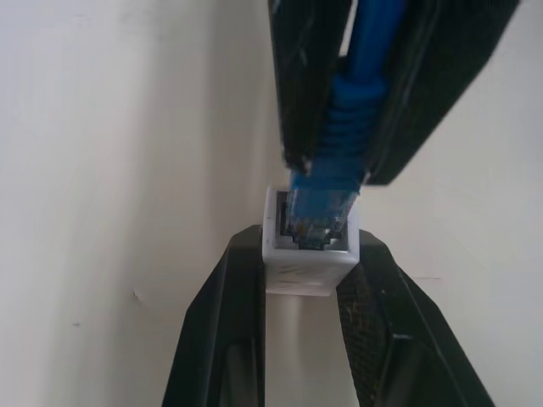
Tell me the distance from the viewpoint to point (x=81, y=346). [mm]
92 millimeters
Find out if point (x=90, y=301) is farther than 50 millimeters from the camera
yes
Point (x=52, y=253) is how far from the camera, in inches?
4.0 inches
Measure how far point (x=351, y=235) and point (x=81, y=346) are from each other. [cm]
8.0 centimeters
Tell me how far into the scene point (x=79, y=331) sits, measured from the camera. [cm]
9.3 centimeters
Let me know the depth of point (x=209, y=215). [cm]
10.7 centimeters
